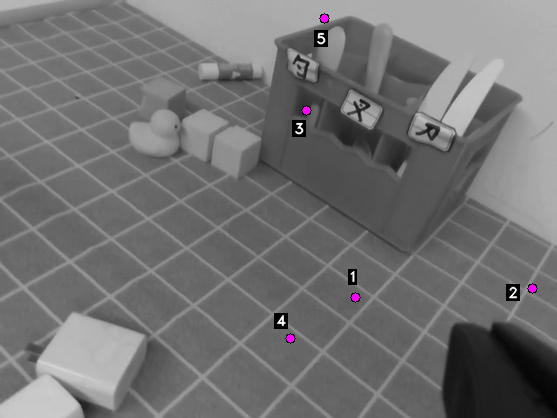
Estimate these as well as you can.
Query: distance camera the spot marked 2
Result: Looks like 471 mm.
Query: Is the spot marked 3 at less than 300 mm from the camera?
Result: No
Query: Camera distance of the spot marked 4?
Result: Around 389 mm.
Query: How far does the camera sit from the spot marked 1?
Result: Estimated at 429 mm.
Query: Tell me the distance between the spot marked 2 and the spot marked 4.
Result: roughly 232 mm
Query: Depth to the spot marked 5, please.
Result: The spot marked 5 sits about 625 mm away.
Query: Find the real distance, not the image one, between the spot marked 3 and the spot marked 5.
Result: ~191 mm
